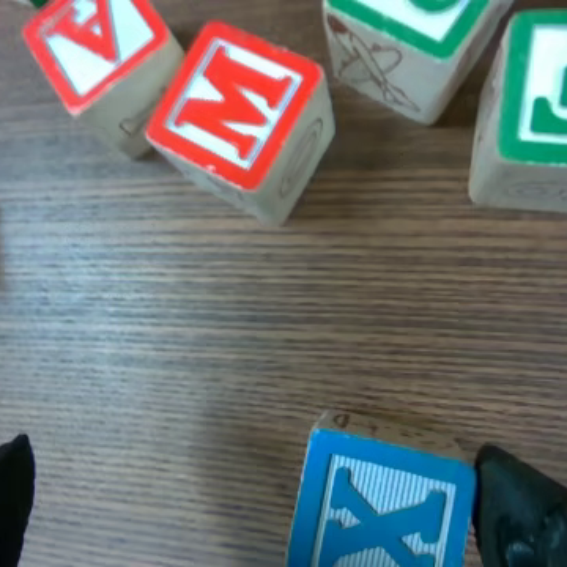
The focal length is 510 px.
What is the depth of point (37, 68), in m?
0.160
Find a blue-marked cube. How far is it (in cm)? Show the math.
Pixel: (385, 506)
Edge pixels: (301, 486), (470, 517)
Apparent size = sqrt((470 - 301)**2 + (517 - 486)**2) = 172 px
Real size ~ 3.0 cm
Distance from the camera = focal length * real size / apparent size = 510 * 3.0 / 172 = 8.9 cm
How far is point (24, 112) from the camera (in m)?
0.159
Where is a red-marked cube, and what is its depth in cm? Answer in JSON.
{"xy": [241, 126], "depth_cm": 10.8}
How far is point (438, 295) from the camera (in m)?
0.123
